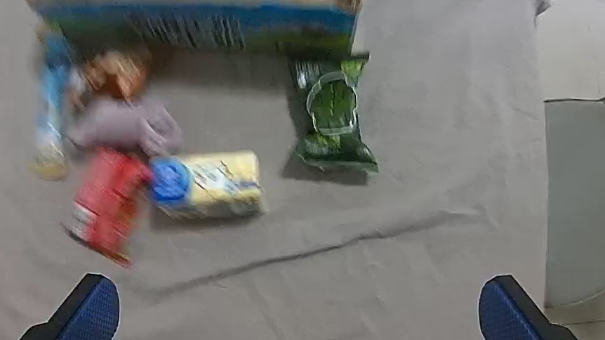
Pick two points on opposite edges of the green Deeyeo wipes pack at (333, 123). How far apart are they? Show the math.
Physical size ≈ 11.4 cm
Endpoints: (328, 60), (337, 168)
Size in the image = sqrt((337 - 328)^2 + (168 - 60)^2) = 108 px
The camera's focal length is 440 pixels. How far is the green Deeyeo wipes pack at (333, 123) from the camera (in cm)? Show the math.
Depth = focal length * physical size / size in the image = 440 * 11.4 / 108 = 46.4 cm
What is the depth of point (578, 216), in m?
0.699
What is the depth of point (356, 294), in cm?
41.8
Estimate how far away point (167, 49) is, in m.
0.474
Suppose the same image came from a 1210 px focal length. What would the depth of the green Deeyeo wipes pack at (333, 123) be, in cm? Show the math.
Depth = focal length * physical size / size in the image = 1210 * 11.4 / 108 = 127.7 cm
